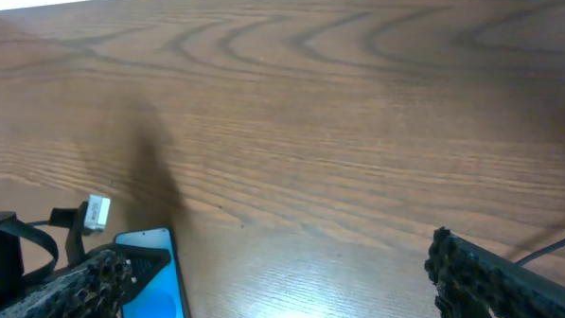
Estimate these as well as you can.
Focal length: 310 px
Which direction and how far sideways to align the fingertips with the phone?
4.9 in to the left
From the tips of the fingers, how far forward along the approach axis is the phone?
7.0 in
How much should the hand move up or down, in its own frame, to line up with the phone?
9.4 in down
